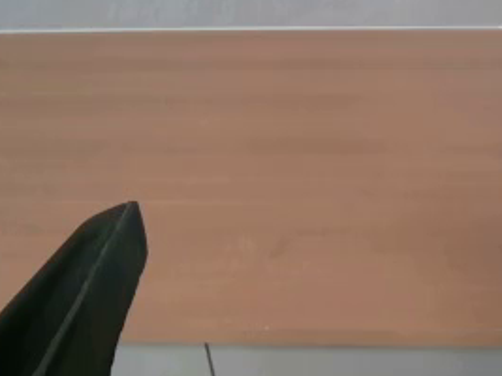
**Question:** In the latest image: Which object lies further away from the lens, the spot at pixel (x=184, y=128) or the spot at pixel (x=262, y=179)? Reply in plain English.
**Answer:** Depth comparison of the spot at pixel (x=184, y=128) and the spot at pixel (x=262, y=179): the farther is the spot at pixel (x=184, y=128).

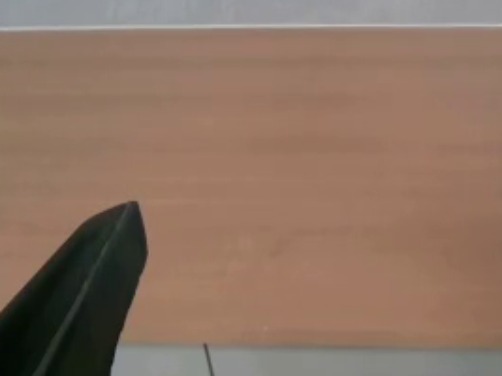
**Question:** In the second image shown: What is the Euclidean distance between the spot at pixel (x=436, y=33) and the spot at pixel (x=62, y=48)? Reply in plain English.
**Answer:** The 3D distance between the spot at pixel (x=436, y=33) and the spot at pixel (x=62, y=48) comes to 20.4 in.

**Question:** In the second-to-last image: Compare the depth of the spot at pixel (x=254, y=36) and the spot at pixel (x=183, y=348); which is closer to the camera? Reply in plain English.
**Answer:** Comparing the spot at pixel (x=254, y=36) with the spot at pixel (x=183, y=348), the nearer to the camera is the spot at pixel (x=183, y=348).

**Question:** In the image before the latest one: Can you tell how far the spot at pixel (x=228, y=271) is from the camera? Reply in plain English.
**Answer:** The z-distance from the camera to the spot at pixel (x=228, y=271) is 19.1 in.

